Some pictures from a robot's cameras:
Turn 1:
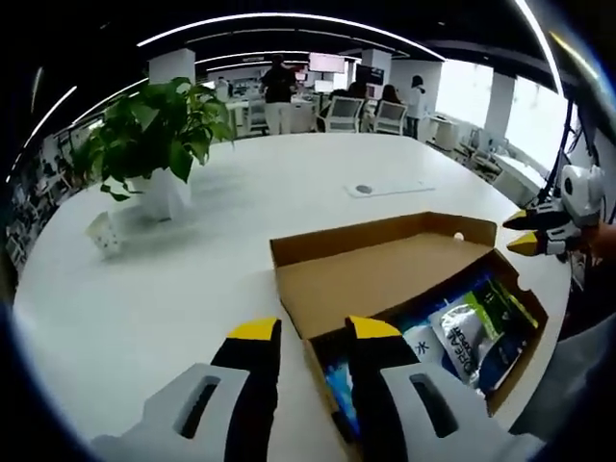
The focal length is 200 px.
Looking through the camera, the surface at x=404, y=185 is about 52.9 cm away.
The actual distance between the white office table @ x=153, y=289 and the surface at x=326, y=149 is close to 69.0 cm.
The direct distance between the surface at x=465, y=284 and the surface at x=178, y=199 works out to 54.1 cm.
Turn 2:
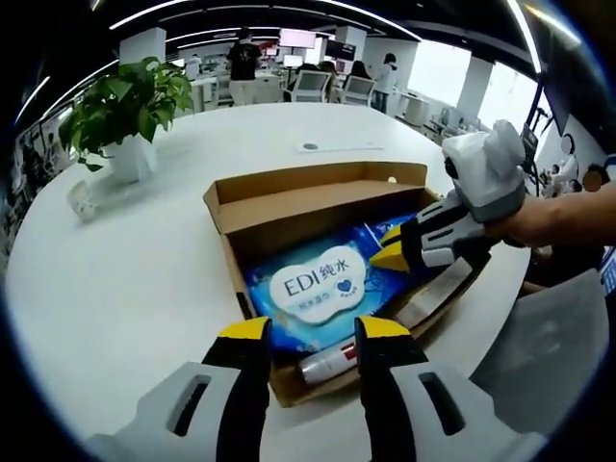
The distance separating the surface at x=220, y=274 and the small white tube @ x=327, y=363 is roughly 17.0 cm.
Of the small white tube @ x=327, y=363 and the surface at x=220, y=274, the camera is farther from the surface at x=220, y=274.
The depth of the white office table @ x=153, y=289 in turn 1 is 24.1 cm.
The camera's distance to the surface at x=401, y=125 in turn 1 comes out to 280.3 cm.
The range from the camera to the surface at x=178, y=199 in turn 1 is 37.3 cm.
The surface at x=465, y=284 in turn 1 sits 20.4 cm from the camera.
